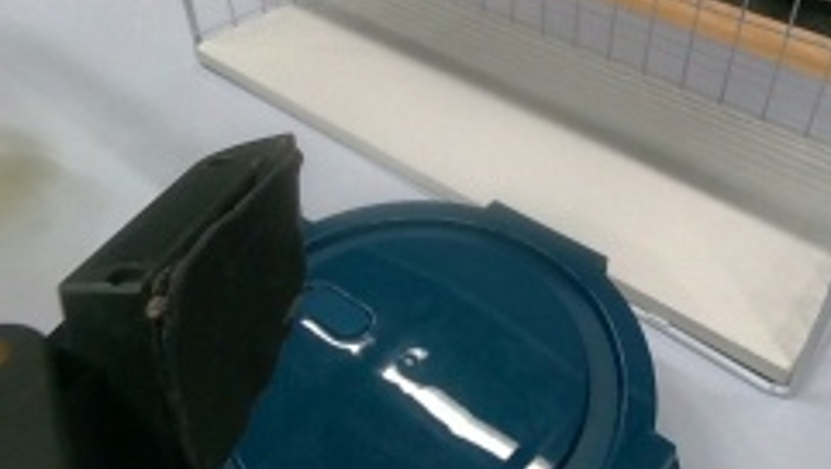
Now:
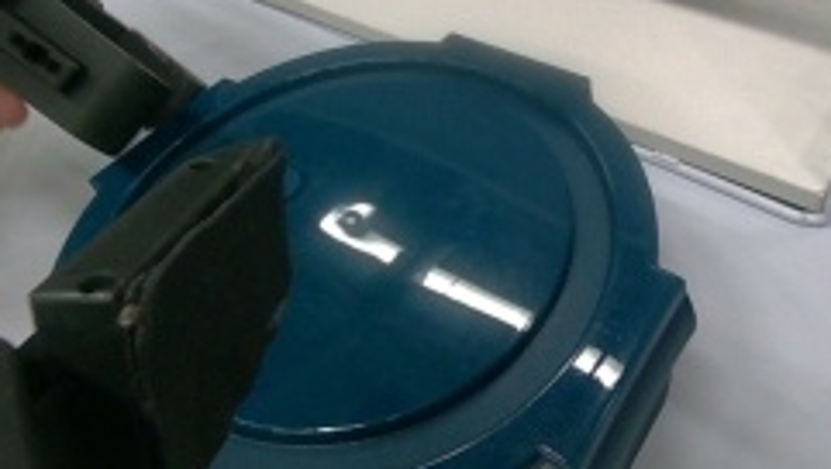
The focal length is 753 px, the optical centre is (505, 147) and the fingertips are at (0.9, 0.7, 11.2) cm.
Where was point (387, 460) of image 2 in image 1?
out of view
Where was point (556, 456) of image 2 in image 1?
out of view
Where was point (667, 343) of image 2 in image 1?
out of view
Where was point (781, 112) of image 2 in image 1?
[759, 291]
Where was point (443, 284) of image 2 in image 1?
[474, 432]
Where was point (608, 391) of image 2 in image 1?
out of view
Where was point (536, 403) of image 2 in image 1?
out of view
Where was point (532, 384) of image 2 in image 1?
out of view
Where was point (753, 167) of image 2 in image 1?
[732, 338]
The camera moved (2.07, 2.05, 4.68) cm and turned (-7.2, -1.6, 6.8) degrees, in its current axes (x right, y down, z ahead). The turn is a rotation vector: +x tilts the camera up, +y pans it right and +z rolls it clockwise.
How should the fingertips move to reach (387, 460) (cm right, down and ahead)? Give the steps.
Same point in image 1: out of view, so can't triangulate
Depth ≈ 14.2 cm
Right of the camera = (x − centre x) × depth / focal length = (387 − 505) × 14.2 / 753 = -2.2 cm
Down from the camera = (y − centre y) × depth / focal length = (460 − 147) × 14.2 / 753 = 5.9 cm
Offset = (right, down, depth) − fingertips = (-2.2, 5.9, 14.2) − (0.9, 0.7, 11.2) = (-3.1, 5.2, 3.0) cm
Between the fingers? no
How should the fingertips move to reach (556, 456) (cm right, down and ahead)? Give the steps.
Same point in image 1: out of view, so can't triangulate
Depth ≈ 14.0 cm
Right of the camera = (x − centre x) × depth / focal length = (556 − 505) × 14.0 / 753 = 0.9 cm
Down from the camera = (y − centre y) × depth / focal length = (456 − 147) × 14.0 / 753 = 5.7 cm
Offset = (right, down, depth) − fingertips = (0.9, 5.7, 14.0) − (0.9, 0.7, 11.2) = (0.0, 5.0, 2.8) cm
Between the fingers? no
